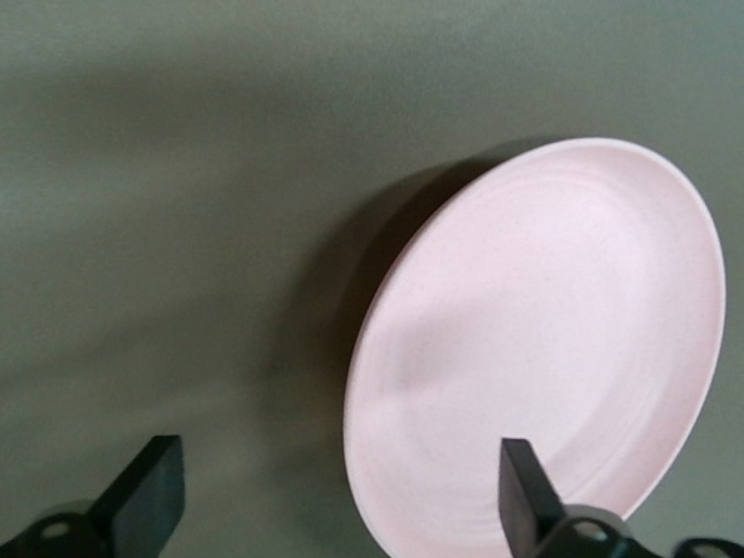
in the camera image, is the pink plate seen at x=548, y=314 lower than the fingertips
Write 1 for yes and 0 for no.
0.

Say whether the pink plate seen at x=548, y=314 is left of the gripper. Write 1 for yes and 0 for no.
0

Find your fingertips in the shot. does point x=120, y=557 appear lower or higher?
Point x=120, y=557 is lower in the shot.

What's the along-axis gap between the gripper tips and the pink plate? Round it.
Looking down the gripper's axis, the fingertips are behind the pink plate by 10 centimeters.

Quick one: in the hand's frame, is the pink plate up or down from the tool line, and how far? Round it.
The up/down offset of the pink plate from the tool axis, in the gripper's own frame, is 3 centimeters up.

